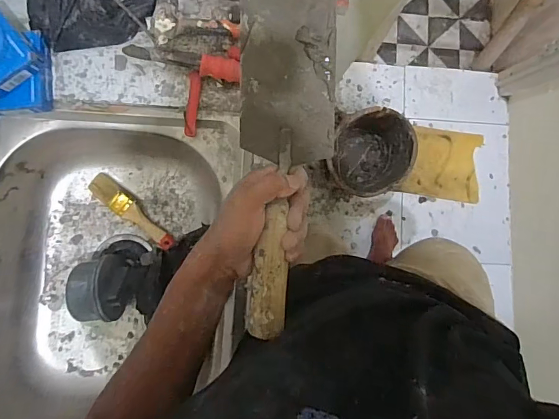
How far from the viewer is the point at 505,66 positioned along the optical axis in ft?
4.829

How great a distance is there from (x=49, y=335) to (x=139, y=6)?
1.740 ft

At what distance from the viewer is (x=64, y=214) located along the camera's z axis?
27.98 inches

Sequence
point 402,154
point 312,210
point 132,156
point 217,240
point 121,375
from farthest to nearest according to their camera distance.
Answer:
point 312,210
point 402,154
point 132,156
point 121,375
point 217,240

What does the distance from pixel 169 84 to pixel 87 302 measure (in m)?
0.341

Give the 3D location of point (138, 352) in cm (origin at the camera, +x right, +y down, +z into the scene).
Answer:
(-13.4, 13.3, 42.6)

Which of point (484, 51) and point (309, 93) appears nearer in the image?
point (309, 93)

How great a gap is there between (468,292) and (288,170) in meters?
0.463

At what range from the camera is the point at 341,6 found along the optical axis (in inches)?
23.16

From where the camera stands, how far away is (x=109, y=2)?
0.538m

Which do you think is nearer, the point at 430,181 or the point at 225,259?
the point at 225,259

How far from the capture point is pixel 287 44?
38.4cm

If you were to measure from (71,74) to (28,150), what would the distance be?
6.00 inches

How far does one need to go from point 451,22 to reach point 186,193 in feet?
4.531

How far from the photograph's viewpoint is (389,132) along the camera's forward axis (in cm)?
137.5

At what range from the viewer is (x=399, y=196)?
1.494 m

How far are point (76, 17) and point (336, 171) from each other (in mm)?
865

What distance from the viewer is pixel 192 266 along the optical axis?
39.2cm

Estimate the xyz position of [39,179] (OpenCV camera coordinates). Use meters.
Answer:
(-0.384, -0.052, 0.675)

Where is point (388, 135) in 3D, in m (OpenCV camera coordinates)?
(0.369, -0.255, 1.383)

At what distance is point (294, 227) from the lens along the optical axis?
40.1 centimetres

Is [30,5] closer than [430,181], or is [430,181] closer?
[30,5]

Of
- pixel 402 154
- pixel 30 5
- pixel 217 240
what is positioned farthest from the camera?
pixel 402 154
